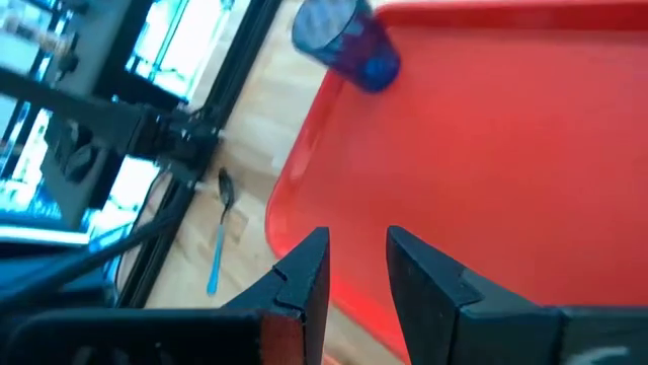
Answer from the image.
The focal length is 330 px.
The approach depth from the fingertips to the tray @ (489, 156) is about 20.8 cm.
The left/right gap between the gripper fingers and the tray measures 14.2 cm to the right.
